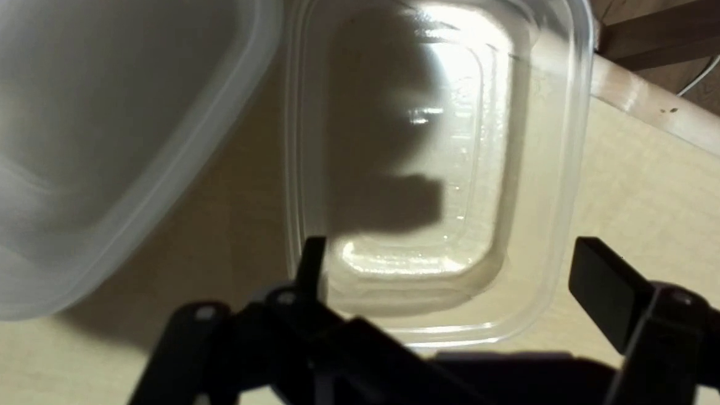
The spot at pixel [8, 214] or the spot at pixel [217, 131]: which one is farther away from the camera?

The spot at pixel [8, 214]

Given the solo bowl at [458, 188] and the spot at pixel [256, 52], return the one closer to the camera.

The spot at pixel [256, 52]

What is the Euclidean distance between the spot at pixel [8, 214] and the solo bowl at [458, 188]? A rough figure will do. Spell it out.

Twenty-five centimetres

